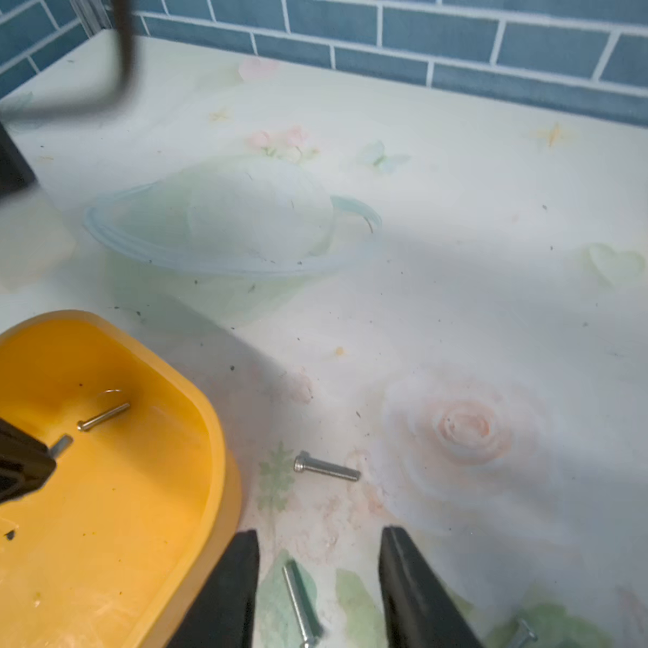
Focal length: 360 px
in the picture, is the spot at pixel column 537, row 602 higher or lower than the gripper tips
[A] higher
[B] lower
[B]
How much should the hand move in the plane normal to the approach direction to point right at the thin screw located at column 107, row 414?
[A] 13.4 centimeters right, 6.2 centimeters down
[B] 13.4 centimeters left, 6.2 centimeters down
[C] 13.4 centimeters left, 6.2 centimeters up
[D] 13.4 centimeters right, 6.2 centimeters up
[B]
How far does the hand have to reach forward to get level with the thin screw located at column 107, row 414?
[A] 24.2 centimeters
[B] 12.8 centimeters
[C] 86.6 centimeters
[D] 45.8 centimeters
[B]
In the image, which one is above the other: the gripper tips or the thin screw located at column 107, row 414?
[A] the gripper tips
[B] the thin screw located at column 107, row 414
[B]
